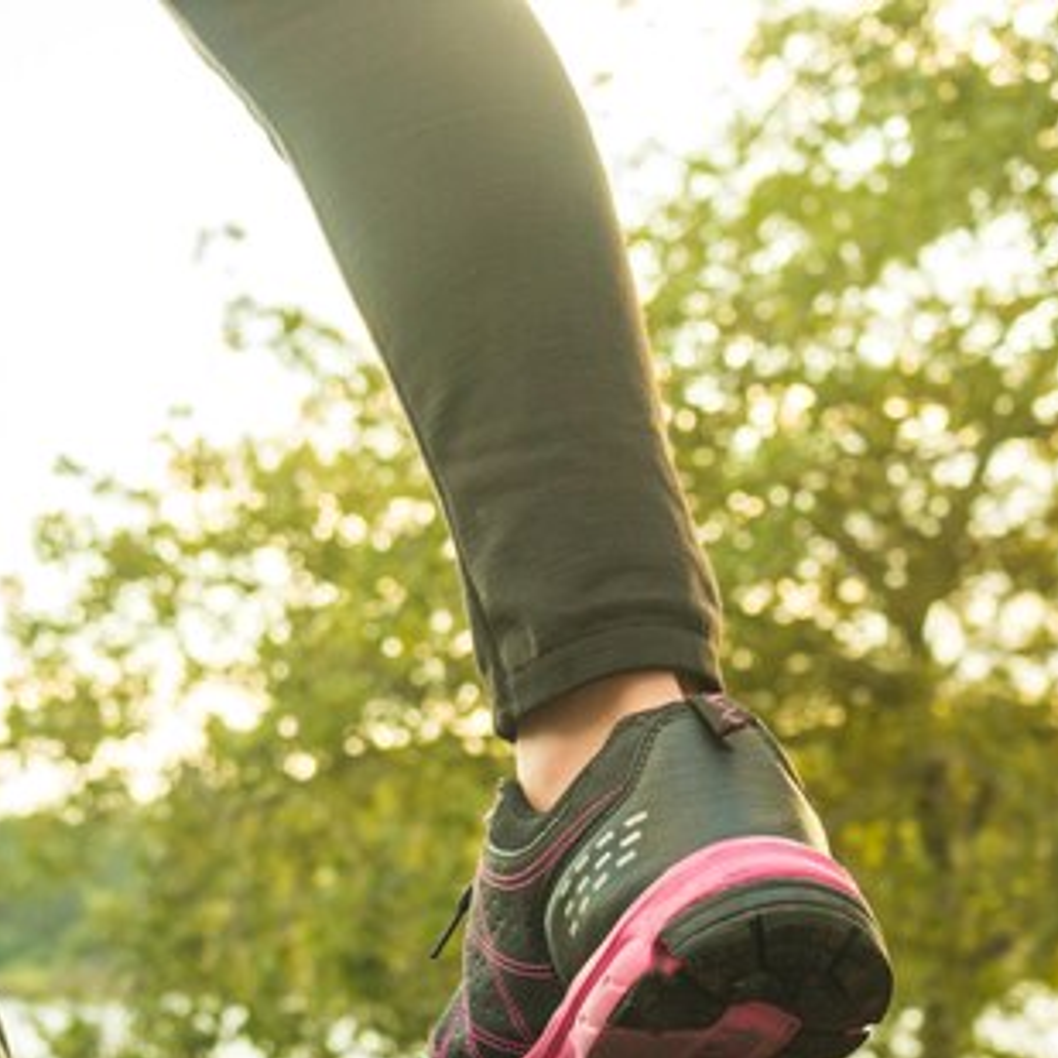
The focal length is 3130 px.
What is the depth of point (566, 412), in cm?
106.1
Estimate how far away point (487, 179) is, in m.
1.07
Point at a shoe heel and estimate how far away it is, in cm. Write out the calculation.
Pixel: (765, 984)
Edge pixels: (611, 1015), (885, 960)
Span in the image = √((885 − 611)² + (1015 − 960)²) = 279 px
Real span ≈ 8.9 cm
Distance from the camera = focal length × real span ÷ span in the image = 3130 × 8.9 ÷ 279 = 99.8 cm
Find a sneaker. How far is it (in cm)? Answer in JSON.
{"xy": [645, 963], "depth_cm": 100.1}
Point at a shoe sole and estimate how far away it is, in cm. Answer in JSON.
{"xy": [683, 1025], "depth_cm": 101.6}
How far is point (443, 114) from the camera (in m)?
1.07
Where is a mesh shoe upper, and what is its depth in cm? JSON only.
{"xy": [594, 878], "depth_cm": 104.3}
